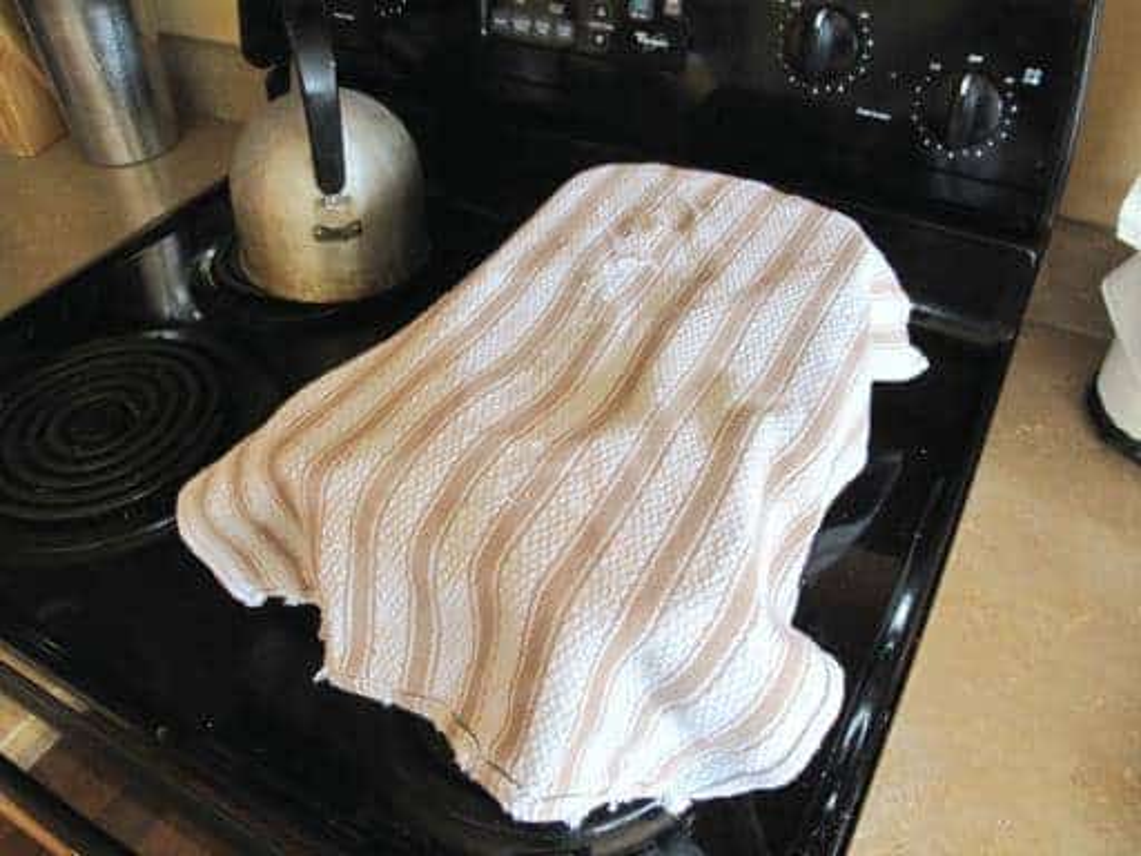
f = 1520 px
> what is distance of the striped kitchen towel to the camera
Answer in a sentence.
It's 34.1 inches away.
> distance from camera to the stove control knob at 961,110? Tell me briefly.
44.0 inches or so.
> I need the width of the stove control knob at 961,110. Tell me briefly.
About 2.1 inches.
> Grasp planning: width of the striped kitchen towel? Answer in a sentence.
I'd estimate 15.9 inches.
